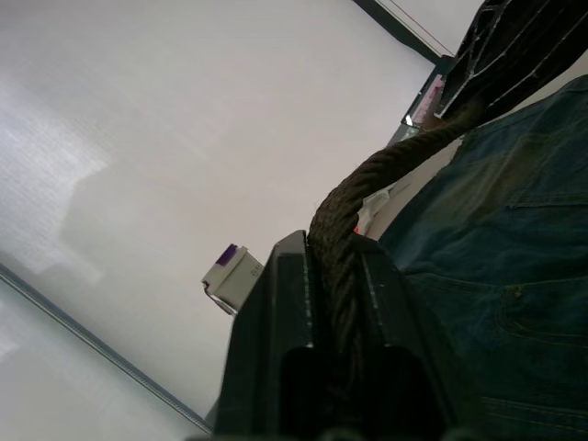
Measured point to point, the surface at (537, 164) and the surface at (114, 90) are 93 cm apart.
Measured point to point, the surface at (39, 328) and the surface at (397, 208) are 72 cm apart.
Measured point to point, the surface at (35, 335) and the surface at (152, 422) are 28 cm apart.
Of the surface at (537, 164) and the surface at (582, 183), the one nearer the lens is the surface at (582, 183).
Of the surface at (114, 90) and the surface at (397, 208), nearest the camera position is the surface at (397, 208).
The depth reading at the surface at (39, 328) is 70 cm.
